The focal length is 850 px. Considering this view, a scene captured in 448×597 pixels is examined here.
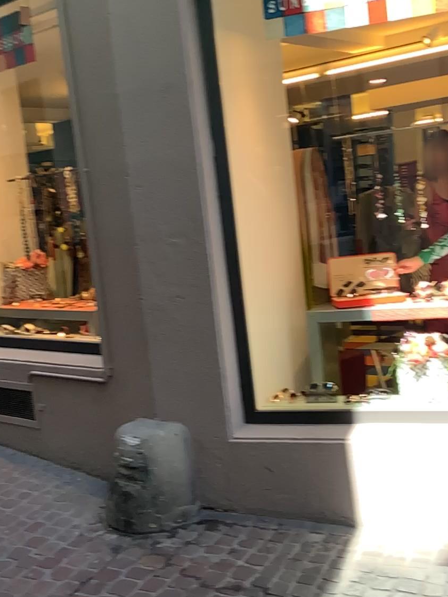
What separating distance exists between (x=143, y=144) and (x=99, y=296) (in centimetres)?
86

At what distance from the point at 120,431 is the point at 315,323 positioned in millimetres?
1271

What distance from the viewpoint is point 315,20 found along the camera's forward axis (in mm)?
3736

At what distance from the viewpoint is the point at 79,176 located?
4376 mm

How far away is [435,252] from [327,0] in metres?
1.51

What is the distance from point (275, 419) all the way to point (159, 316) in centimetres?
74

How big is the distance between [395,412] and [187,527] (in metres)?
1.09

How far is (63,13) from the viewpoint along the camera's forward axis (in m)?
4.17

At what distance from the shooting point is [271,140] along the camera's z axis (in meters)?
4.51

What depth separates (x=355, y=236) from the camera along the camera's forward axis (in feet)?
15.7

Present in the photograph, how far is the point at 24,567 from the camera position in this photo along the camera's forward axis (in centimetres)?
373

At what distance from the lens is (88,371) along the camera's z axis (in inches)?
179

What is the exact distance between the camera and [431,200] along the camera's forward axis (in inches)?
176

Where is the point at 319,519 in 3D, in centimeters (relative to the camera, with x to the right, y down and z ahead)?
(44, 102, 396)

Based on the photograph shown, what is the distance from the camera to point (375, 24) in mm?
3659

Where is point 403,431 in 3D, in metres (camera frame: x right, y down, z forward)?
(0.80, 0.59, 3.77)

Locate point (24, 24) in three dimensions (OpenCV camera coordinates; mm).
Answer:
(-1129, -1548, 4796)

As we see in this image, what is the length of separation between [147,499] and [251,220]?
1.45m
